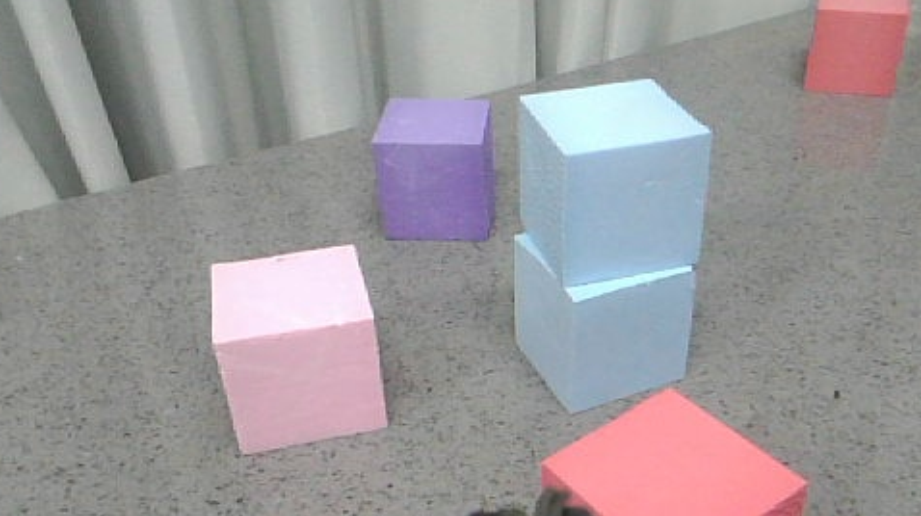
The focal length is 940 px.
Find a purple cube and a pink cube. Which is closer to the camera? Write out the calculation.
Purple cube: pixel (430, 143), depth ≈ 50.3 cm
Pink cube: pixel (297, 351), depth ≈ 37.5 cm
Depths: 37.5 < 50.3
Closer to the camera: pink cube
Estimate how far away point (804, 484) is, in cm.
30.1
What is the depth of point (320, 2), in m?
0.614
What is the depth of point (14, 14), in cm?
53.6
